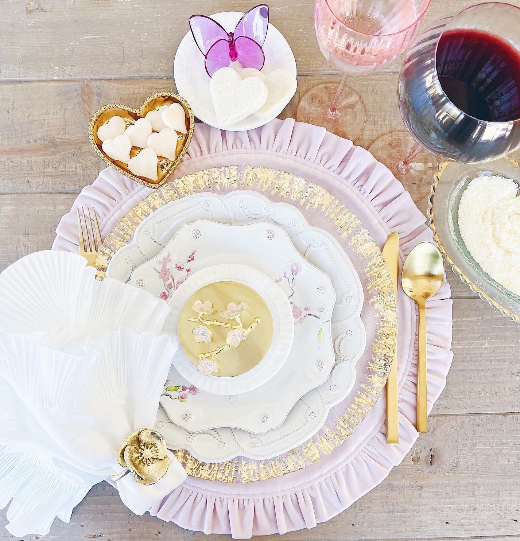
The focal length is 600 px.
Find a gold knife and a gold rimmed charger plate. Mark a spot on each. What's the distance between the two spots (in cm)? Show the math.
Gold knife: pixel (392, 375), depth ~ 65.6 cm
Gold rimmed charger plate: pixel (371, 281), depth ~ 64.9 cm
Offset in the image plane ~ 10.5 cm
Depth offset = 65.6 - 64.9 = 0.7 cm
Total distance = sqrt(offset in the image plane**2 + depth offset**2) = sqrt(10.5**2 + 0.7**2) = 10.5 cm
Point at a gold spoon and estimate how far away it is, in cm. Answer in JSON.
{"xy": [420, 291], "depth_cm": 66.8}
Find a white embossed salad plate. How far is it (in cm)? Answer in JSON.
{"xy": [341, 317], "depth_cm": 63.2}
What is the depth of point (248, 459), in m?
0.64
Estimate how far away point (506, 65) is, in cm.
58.5
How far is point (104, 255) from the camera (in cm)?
65.1
